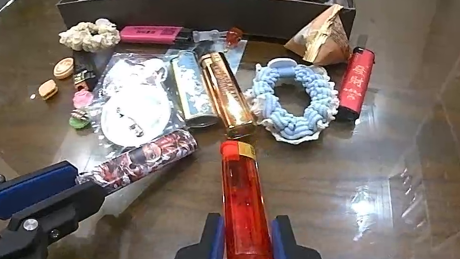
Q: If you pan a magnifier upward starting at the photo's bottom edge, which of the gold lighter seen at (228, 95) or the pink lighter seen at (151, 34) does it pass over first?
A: the gold lighter
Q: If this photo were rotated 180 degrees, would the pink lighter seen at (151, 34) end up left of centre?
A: no
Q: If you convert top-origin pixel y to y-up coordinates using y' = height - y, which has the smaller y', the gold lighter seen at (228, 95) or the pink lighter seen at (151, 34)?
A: the gold lighter
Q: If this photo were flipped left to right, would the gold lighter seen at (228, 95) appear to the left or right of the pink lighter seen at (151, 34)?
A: left
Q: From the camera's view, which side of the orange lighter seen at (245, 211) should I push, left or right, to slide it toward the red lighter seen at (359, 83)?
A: left
